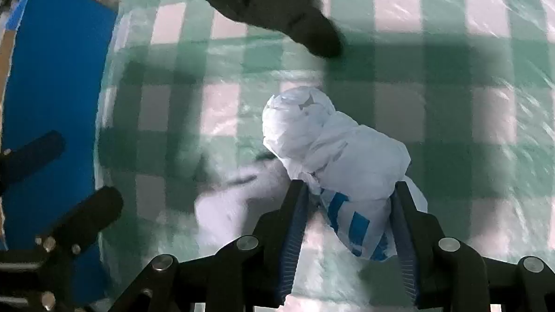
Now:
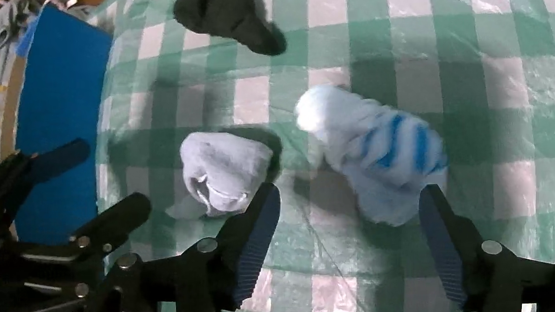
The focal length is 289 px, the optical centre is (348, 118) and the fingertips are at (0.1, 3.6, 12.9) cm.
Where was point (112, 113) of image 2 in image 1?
[117, 107]
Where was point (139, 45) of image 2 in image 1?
[152, 27]
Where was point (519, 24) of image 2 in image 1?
out of view
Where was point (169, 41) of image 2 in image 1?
[191, 26]
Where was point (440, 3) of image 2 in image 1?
[517, 26]
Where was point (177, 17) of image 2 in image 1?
[210, 0]
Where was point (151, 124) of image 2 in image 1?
[167, 126]
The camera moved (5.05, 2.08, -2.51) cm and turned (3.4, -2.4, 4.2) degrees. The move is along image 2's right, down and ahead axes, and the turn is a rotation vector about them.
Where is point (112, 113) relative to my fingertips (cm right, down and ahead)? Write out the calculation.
Match in image 1: (117, 107)
Lens distortion: too large to triangulate
Depth ≈ 21.8 cm
Right of the camera ≈ -23.7 cm
Down from the camera ≈ -0.5 cm
Offset = (right, down, depth) - fingertips = (-23.7, -0.5, 21.8) - (0.1, 3.6, 12.9) = (-23.8, -4.1, 8.9) cm
Between the fingers? no
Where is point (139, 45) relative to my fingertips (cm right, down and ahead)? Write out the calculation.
Match in image 1: (152, 27)
Lens distortion: too large to triangulate
Depth ≈ 22.9 cm
Right of the camera ≈ -21.2 cm
Down from the camera ≈ -7.3 cm
Offset = (right, down, depth) - fingertips = (-21.2, -7.3, 22.9) - (0.1, 3.6, 12.9) = (-21.3, -10.9, 10.0) cm
Between the fingers? no
